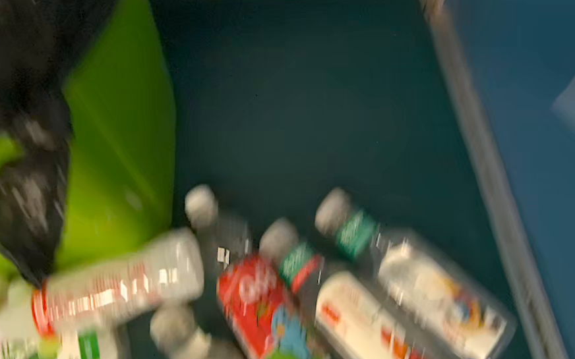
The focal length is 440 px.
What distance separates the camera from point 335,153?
53.5 cm

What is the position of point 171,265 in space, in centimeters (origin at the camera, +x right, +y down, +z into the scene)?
(-10.2, 6.9, 38.8)

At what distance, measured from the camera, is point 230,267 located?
437 millimetres

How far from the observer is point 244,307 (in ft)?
1.357

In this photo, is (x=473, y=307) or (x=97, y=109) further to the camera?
(x=473, y=307)

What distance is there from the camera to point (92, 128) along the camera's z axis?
27.0 centimetres

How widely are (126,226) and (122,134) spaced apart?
8.7 cm

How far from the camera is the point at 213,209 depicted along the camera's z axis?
467 millimetres

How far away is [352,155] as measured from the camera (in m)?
0.534

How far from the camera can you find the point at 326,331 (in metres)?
0.407

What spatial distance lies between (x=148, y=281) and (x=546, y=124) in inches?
16.33

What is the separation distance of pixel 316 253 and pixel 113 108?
270 millimetres

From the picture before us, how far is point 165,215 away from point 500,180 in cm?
37.7

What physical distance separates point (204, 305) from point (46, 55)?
13.52 inches

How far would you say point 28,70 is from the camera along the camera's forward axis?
165 mm

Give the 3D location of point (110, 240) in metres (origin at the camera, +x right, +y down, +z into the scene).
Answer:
(-0.157, 0.049, 0.388)

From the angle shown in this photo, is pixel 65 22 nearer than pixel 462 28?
Yes

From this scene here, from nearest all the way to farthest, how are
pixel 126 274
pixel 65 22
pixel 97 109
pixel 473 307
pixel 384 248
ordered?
1. pixel 65 22
2. pixel 97 109
3. pixel 126 274
4. pixel 473 307
5. pixel 384 248

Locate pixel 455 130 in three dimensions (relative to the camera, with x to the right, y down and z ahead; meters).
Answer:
(0.203, -0.057, 0.546)

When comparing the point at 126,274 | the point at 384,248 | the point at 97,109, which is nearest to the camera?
the point at 97,109

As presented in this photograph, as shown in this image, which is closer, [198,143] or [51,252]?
[51,252]

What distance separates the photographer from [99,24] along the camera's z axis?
0.200 metres

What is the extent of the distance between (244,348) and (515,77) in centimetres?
39.2
